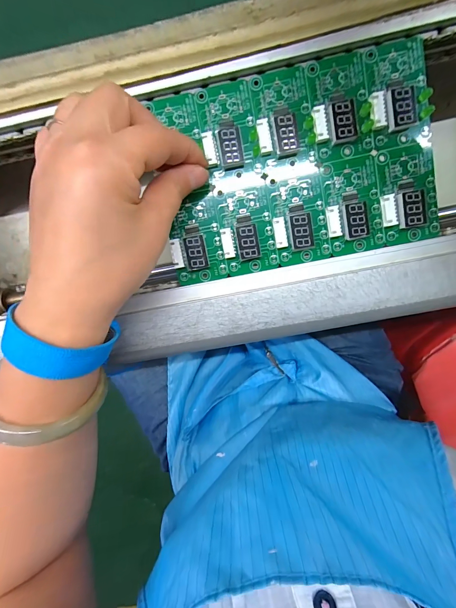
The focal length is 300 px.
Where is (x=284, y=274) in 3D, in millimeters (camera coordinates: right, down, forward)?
(40, -21, 208)

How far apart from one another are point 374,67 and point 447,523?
27.0 centimetres

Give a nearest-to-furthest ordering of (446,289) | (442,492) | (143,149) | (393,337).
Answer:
(143,149)
(442,492)
(446,289)
(393,337)

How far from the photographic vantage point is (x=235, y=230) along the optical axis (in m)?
0.20

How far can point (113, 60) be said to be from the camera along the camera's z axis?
18.3 cm

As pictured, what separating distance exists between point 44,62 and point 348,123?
0.20 meters

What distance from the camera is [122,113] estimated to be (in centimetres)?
15.2

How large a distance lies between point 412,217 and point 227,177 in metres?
0.13

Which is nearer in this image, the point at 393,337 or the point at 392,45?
the point at 392,45

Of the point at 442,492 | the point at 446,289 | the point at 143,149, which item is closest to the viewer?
the point at 143,149

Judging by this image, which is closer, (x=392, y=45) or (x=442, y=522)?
(x=442, y=522)

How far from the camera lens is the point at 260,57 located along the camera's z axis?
183 mm

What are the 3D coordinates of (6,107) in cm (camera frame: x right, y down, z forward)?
(-14.6, -12.9, 19.4)

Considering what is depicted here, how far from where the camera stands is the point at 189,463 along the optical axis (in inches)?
13.51

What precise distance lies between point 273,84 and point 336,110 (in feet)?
0.15

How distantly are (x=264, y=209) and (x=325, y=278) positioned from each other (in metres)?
0.06

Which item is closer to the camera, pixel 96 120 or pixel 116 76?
pixel 96 120

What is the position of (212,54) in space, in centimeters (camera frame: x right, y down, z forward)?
(-1.0, -15.5, 18.2)

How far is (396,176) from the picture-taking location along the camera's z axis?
0.20 meters

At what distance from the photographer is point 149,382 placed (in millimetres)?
425

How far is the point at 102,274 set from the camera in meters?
0.14

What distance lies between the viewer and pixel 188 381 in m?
0.40

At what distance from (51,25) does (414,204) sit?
30.3 centimetres
